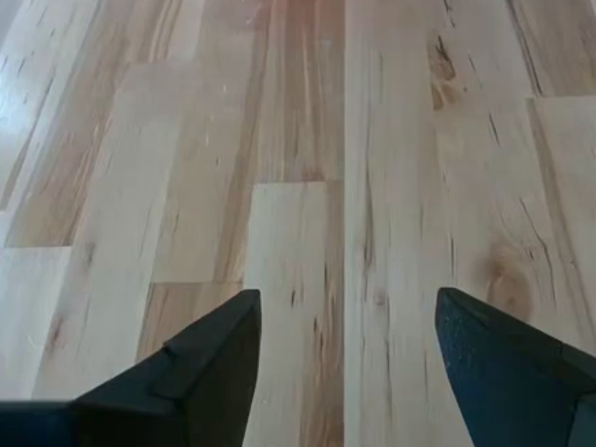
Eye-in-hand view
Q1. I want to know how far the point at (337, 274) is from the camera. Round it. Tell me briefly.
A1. The depth at the point at (337, 274) is 0.19 m.

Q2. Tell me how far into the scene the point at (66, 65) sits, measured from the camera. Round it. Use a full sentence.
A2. The z-distance from the camera to the point at (66, 65) is 0.28 m.

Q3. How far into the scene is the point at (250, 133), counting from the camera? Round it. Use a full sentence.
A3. The z-distance from the camera to the point at (250, 133) is 0.23 m.

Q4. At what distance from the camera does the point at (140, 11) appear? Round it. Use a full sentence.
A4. Seen from the camera, the point at (140, 11) lies at a depth of 0.30 m.

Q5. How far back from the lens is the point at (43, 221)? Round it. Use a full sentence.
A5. The estimated depth of the point at (43, 221) from the camera is 0.23 m.

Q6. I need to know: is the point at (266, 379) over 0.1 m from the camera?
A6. Yes.

